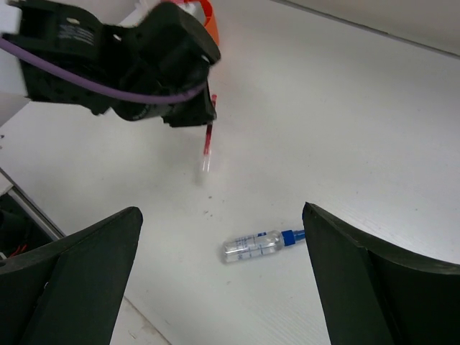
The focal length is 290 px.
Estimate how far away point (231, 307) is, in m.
0.410
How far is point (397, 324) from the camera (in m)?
0.066
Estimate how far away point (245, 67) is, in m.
0.610
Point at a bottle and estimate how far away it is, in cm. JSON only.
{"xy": [264, 244], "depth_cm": 41.6}
